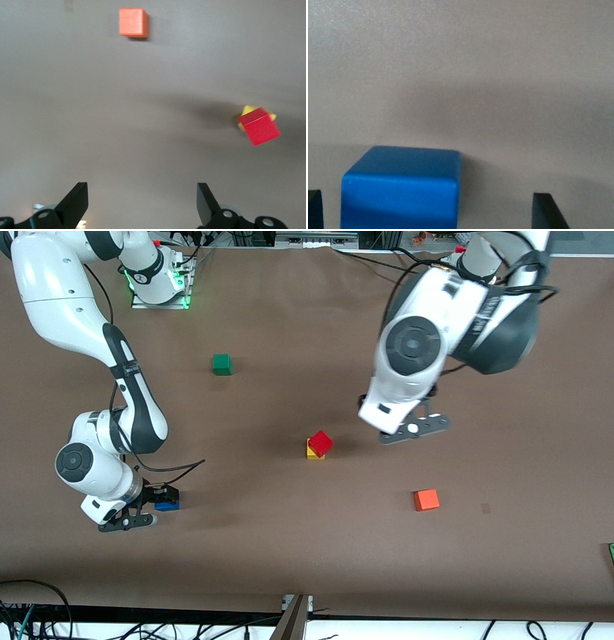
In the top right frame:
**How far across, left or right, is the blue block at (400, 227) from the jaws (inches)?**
That's 0.5in to the left.

